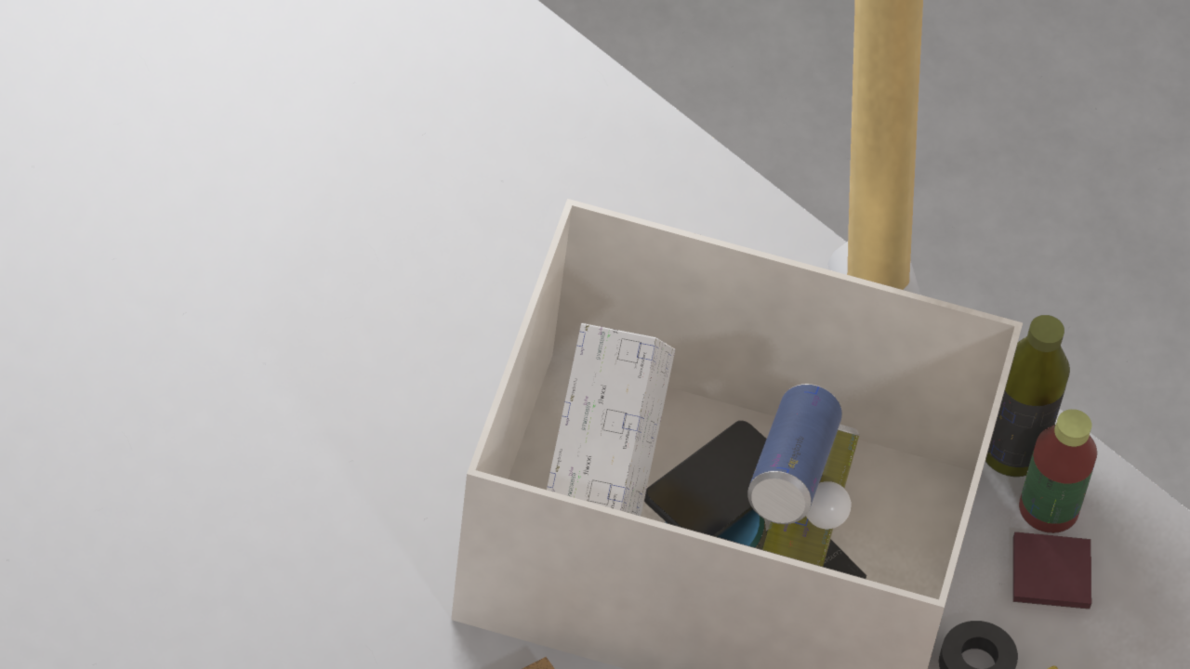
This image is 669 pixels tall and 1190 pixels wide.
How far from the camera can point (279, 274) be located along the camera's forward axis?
3.900 meters

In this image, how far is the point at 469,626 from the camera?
12.126 ft

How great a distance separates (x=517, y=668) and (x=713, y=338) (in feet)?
1.130

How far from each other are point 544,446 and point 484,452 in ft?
0.847

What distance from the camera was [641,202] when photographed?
13.071 ft

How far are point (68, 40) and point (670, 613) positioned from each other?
86.9 centimetres

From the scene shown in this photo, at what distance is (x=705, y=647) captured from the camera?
11.890 ft

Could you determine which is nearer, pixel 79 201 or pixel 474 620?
pixel 474 620

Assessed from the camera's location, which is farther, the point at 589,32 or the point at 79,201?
the point at 589,32

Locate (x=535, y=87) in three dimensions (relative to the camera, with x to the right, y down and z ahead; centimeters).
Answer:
(-5.5, -23.0, 405.4)

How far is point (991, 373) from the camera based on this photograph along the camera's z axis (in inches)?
146.31

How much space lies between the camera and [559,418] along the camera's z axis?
3.828 m

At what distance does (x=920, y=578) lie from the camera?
3760 mm

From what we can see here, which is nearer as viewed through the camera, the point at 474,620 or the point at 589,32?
the point at 474,620

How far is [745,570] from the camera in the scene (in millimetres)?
3520

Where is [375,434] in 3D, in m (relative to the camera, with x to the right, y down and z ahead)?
(-0.193, 0.088, 3.805)

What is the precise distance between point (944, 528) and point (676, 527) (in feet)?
1.223
